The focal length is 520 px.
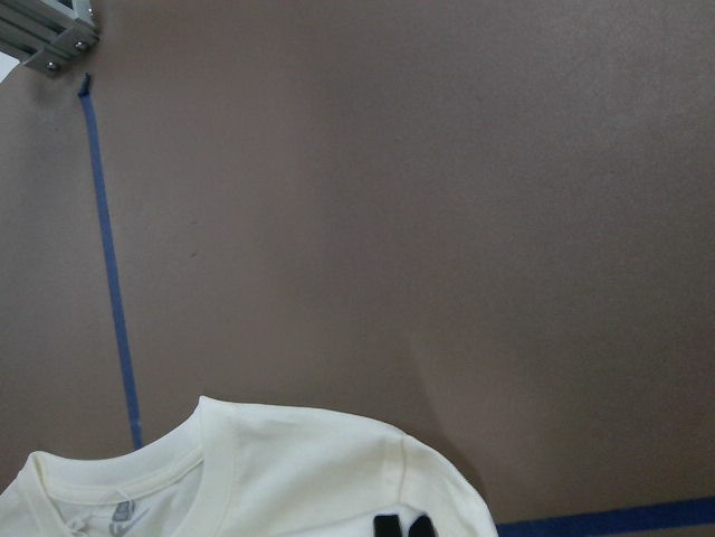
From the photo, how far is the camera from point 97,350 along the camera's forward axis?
0.365 m

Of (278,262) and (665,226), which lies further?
(278,262)

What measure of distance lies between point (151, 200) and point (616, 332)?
0.297 metres

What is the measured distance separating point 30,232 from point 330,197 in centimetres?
27.0

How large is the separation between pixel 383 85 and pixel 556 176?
10.9 cm

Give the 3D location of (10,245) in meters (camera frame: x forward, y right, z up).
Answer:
(0.420, -0.284, 0.017)

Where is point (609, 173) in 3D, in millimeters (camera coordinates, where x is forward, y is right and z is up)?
(236, 114, 42)

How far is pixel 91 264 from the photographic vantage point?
37.6cm

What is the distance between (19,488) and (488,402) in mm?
352

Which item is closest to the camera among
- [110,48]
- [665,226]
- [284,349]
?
[665,226]

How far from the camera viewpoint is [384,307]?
277mm

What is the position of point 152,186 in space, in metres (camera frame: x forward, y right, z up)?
(0.357, -0.143, 0.056)

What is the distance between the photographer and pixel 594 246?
9.28 inches

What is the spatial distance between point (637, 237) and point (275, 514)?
233mm

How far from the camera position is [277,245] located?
0.310m

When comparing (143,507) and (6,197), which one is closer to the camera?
(143,507)

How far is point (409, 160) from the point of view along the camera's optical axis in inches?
10.98

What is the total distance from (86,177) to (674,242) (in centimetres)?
38.3

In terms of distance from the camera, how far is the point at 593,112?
242 mm

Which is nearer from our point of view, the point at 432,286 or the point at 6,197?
the point at 432,286

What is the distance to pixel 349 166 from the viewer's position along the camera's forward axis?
0.294 m

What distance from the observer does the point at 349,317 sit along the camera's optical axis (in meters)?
0.285

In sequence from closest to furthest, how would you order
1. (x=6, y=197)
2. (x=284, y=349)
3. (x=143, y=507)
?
(x=284, y=349) → (x=143, y=507) → (x=6, y=197)
